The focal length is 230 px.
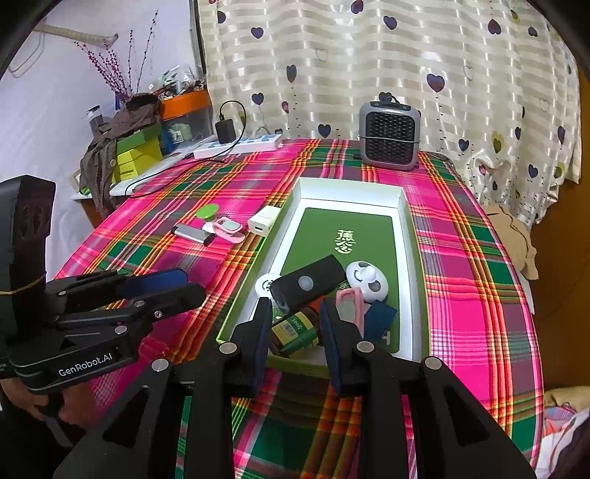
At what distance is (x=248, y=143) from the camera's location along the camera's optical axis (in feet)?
1.760

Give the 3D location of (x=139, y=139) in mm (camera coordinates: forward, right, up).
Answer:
(523, -478, 335)

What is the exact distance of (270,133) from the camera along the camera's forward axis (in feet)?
2.508

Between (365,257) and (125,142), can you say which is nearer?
(365,257)

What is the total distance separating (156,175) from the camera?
55.1cm

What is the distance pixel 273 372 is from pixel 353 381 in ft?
0.354

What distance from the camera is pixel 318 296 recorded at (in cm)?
17.8

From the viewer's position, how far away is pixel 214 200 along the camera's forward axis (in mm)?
365

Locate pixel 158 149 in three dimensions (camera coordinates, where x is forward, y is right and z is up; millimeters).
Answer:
(655, -484, 351)

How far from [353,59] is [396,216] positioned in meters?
0.588

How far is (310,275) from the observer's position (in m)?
0.185

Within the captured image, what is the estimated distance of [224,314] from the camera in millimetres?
199

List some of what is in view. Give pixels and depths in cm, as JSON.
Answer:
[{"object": "brown bottle", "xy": [293, 330], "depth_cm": 14.6}, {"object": "black remote", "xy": [308, 282], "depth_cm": 17.9}]

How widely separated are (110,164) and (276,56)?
0.659 m

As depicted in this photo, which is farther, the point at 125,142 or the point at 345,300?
the point at 125,142

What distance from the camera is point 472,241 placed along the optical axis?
231mm

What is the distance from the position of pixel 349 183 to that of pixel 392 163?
164mm
